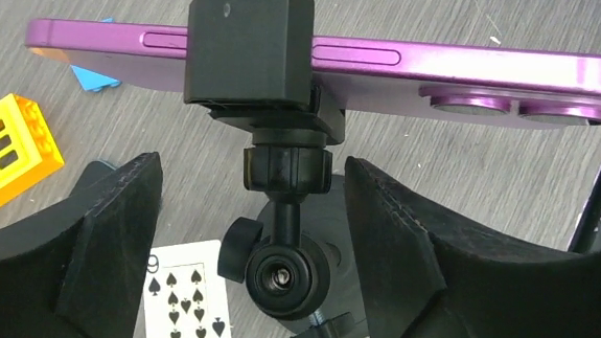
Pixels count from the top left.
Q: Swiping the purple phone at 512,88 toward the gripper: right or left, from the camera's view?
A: left
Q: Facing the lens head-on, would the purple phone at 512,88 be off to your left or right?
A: left
